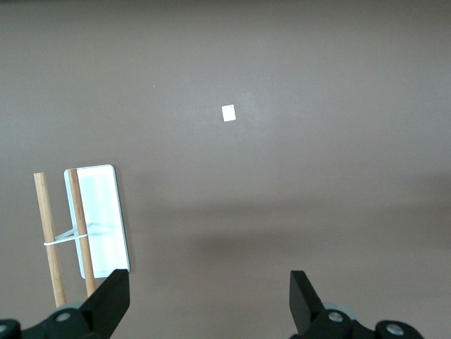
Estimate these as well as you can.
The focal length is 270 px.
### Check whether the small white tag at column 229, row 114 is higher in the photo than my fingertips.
Yes

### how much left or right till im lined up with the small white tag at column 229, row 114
Right: 0.013 m

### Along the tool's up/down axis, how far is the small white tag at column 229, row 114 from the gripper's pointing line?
Up: 0.146 m

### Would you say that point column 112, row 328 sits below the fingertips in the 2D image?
Yes

